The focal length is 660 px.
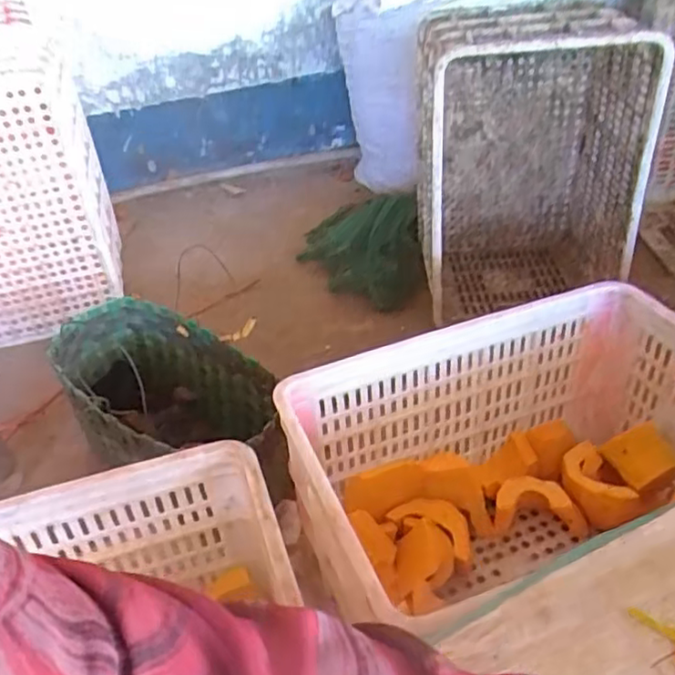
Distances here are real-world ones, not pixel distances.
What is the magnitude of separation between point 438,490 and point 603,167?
0.804m

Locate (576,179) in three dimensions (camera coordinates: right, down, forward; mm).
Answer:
(526, -347, 1461)

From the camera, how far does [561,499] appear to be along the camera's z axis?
904mm

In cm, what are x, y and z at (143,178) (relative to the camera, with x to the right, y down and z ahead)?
(-56.2, -46.2, 191.9)

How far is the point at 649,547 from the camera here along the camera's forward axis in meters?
0.539

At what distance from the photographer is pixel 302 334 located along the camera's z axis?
1304 mm

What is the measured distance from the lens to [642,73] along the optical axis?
3.705ft

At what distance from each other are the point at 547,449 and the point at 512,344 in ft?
0.608

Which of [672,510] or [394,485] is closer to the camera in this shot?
[672,510]

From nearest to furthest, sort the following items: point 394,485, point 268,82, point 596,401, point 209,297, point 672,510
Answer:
point 672,510
point 394,485
point 596,401
point 209,297
point 268,82

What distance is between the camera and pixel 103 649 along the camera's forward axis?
168 mm

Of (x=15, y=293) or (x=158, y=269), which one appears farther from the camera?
(x=158, y=269)

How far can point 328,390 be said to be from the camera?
813mm

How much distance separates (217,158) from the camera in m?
1.933

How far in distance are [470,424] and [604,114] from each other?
0.757 meters

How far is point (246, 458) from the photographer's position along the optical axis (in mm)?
704

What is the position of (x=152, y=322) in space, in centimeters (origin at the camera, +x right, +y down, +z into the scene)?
(-28.9, -2.4, 103.5)

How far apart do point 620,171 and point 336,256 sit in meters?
0.619

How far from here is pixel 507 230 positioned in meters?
1.542

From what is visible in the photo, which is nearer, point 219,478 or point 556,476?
point 219,478

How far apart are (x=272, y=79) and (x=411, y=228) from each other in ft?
2.715

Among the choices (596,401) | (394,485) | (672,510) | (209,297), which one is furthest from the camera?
(209,297)

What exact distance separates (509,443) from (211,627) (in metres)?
0.856
